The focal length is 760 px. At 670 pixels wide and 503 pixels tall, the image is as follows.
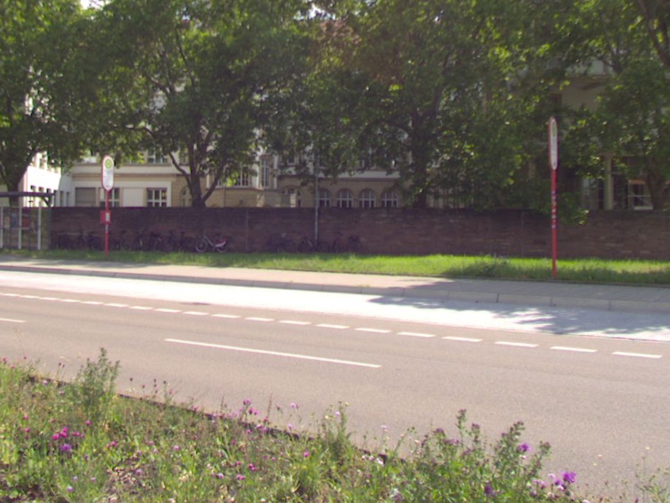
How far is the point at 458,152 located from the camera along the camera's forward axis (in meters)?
38.3

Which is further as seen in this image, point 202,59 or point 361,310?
point 202,59

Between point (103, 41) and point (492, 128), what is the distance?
17.8 metres

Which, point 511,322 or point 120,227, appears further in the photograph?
point 120,227

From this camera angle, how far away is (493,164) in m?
33.4

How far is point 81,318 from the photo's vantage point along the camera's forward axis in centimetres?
1207

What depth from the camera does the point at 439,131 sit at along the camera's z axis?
4092 cm

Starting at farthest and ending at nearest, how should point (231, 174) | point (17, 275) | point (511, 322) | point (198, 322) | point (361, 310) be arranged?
1. point (231, 174)
2. point (17, 275)
3. point (361, 310)
4. point (511, 322)
5. point (198, 322)

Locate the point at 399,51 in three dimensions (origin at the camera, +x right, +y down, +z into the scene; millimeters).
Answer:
(2405, -7467, 29163)

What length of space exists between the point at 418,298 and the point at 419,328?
13.9 feet

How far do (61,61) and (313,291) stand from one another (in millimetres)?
21162

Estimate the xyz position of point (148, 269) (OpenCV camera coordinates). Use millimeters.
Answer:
(-5827, 562, 23216)

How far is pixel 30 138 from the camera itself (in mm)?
37981

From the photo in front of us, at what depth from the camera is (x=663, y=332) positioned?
39.0ft

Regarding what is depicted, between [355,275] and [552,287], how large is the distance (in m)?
5.19

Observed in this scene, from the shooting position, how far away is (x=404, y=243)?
37.1m

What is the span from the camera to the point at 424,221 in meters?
37.1

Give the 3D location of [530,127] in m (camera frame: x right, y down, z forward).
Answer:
(8.69, -5.47, 35.49)

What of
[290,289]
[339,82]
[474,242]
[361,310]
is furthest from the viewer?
[474,242]

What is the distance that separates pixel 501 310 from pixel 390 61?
61.6 ft

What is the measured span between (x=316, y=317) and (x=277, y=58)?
20768 mm

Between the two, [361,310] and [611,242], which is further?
[611,242]

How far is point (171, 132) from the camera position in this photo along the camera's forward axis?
37.9 meters
